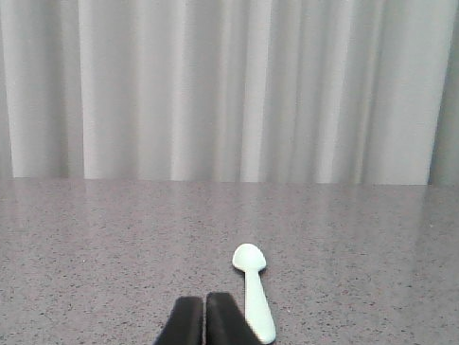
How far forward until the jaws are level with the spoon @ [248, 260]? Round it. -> The spoon @ [248, 260] is 30 cm ahead.
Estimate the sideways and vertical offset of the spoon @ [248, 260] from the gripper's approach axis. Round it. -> It's 5 cm right and 14 cm down.
